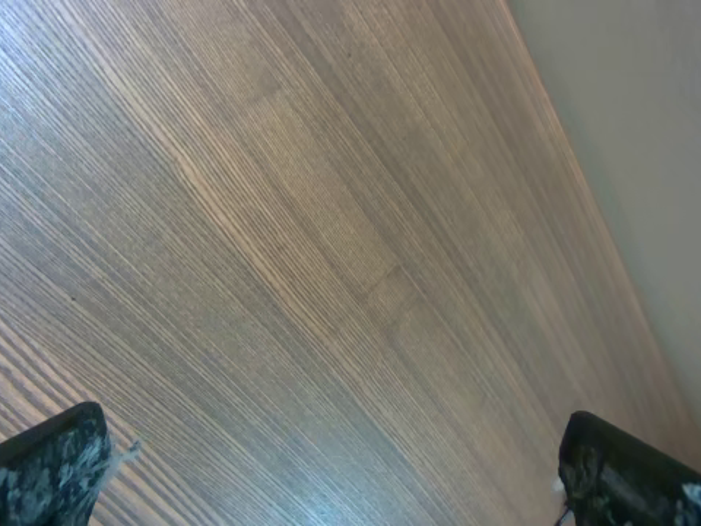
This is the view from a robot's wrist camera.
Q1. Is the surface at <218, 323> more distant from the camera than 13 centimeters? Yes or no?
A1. Yes.

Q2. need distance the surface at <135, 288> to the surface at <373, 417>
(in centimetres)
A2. approx 20.6 centimeters

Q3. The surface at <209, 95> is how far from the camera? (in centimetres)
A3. About 30.7 centimeters from the camera.

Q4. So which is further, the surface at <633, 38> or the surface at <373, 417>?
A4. My answer is the surface at <633, 38>.

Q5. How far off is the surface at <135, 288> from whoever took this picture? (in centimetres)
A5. 27.9 centimeters.

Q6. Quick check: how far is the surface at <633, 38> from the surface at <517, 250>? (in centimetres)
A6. I get 22.2 centimeters.

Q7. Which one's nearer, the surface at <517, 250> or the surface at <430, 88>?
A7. The surface at <430, 88> is closer to the camera.

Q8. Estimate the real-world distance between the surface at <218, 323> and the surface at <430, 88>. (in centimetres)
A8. That's roughly 27.3 centimeters.

